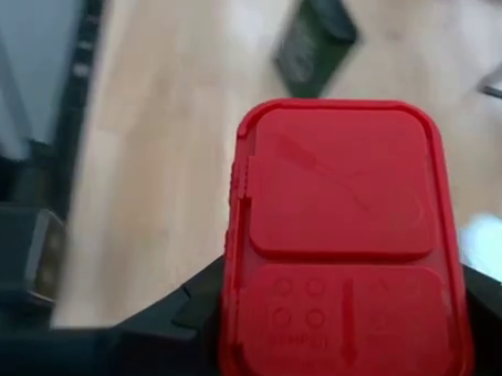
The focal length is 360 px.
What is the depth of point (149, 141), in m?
0.262
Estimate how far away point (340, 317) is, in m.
0.066
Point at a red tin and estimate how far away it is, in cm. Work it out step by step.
Position in the image: (342, 243)
Edges: (226, 248), (457, 248)
Apparent size = 457 − 226 = 231 px
Physical size ≈ 4.8 cm
Distance = focal length × physical size / apparent size = 360 × 4.8 / 231 = 7.5 cm
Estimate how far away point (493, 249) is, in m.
0.201
